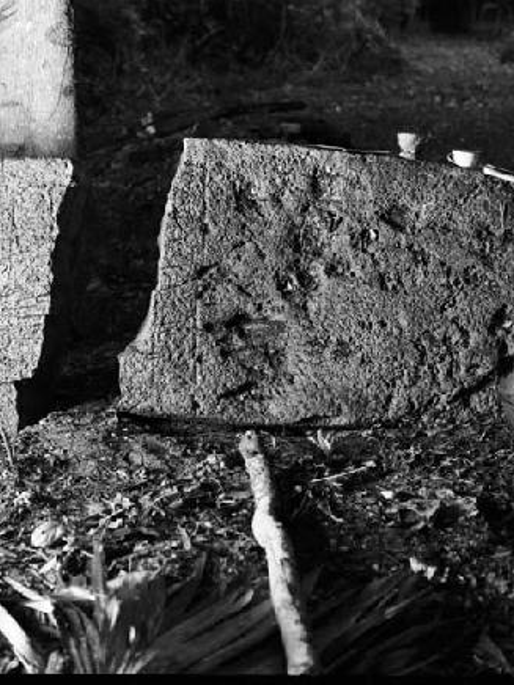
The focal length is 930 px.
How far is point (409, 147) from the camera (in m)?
3.815
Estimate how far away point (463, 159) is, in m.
3.845
